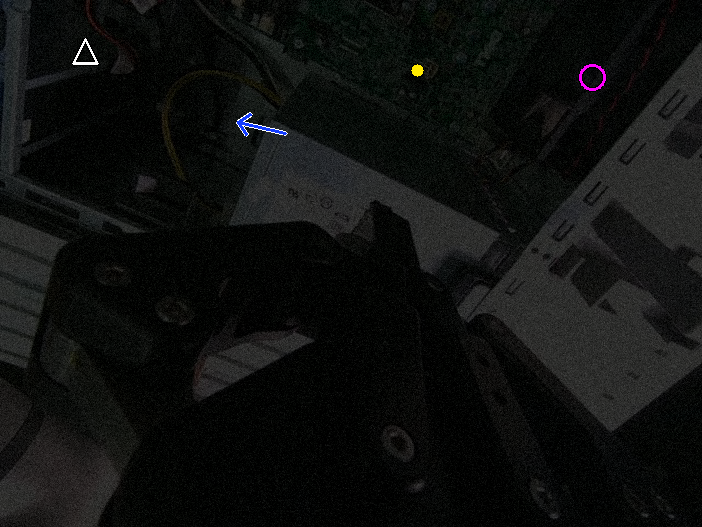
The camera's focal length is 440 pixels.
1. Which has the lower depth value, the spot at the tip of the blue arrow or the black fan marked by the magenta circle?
black fan marked by the magenta circle
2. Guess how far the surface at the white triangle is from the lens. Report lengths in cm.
26.1
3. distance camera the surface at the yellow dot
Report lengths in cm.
31.7
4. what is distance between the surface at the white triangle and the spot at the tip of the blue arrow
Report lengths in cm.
11.7
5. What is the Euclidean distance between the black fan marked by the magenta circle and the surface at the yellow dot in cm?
15.4
